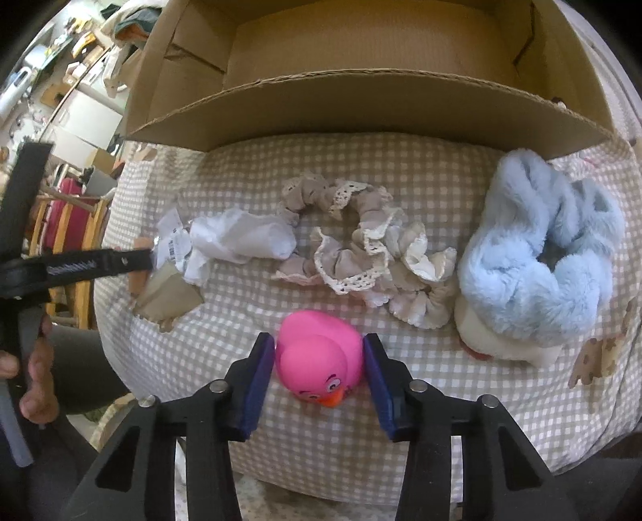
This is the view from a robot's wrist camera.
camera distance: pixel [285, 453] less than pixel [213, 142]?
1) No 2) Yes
2)
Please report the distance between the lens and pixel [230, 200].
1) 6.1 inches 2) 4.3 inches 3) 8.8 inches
1)
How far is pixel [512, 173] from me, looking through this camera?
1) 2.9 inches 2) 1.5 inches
1)
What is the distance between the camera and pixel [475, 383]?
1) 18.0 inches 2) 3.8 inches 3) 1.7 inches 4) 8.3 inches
2)
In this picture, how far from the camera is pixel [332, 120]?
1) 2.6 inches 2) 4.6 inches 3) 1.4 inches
2)
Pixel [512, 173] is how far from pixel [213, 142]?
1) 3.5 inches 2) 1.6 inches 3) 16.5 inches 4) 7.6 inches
4)
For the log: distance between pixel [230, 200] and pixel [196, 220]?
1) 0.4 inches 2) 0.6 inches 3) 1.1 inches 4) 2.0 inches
3)
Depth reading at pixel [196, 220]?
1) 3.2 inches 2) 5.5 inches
2)
